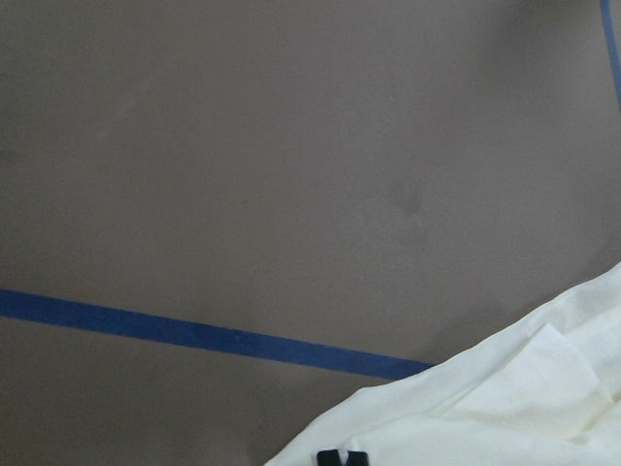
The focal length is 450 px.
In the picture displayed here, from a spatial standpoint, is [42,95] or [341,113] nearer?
[42,95]

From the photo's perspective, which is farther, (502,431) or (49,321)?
(502,431)

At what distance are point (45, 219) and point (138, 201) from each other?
36 mm

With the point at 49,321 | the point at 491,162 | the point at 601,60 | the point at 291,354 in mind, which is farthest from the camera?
the point at 601,60

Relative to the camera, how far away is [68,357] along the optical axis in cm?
16.8

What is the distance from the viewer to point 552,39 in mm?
338

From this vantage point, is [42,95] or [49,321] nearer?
[49,321]

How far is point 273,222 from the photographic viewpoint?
212 mm

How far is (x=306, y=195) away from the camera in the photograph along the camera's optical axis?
0.730ft

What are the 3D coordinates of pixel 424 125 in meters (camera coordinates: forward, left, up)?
(0.266, -0.067, 0.065)

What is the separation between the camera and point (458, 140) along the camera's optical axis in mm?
270

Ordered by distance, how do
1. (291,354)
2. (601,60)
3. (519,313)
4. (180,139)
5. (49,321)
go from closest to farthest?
(49,321) < (291,354) < (180,139) < (519,313) < (601,60)

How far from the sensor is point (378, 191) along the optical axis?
0.24 metres

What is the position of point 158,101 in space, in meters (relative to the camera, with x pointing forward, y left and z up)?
(0.217, 0.073, 0.065)

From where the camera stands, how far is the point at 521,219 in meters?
0.26

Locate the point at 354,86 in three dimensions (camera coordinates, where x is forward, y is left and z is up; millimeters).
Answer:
(260, -25, 86)

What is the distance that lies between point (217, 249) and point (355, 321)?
0.07 meters

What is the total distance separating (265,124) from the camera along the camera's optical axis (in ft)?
0.76

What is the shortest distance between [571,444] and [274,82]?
9.19 inches

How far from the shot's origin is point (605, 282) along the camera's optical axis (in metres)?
0.26

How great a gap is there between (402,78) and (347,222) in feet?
0.35

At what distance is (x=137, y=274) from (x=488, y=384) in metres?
0.17

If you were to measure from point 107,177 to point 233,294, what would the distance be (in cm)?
7.5
